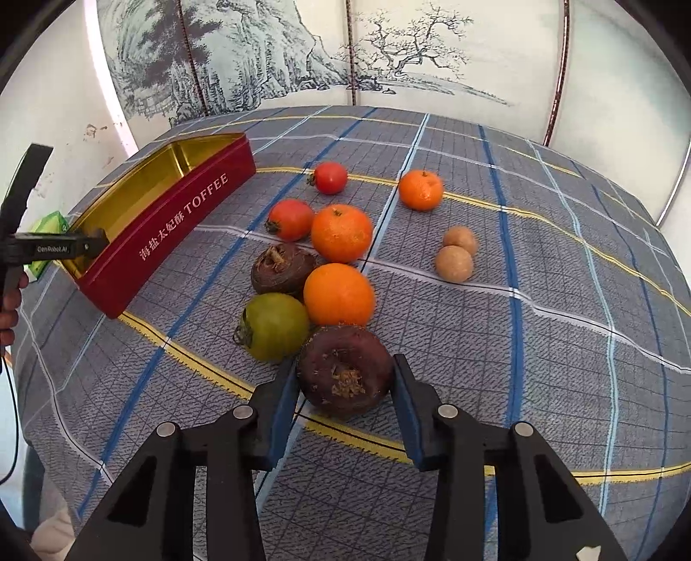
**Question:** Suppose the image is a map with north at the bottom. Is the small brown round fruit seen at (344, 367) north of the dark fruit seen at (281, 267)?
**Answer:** yes

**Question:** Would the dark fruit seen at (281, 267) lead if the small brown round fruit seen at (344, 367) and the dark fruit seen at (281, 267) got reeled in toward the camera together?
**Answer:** no

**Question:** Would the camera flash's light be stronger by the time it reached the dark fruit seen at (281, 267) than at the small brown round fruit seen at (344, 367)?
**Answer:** no

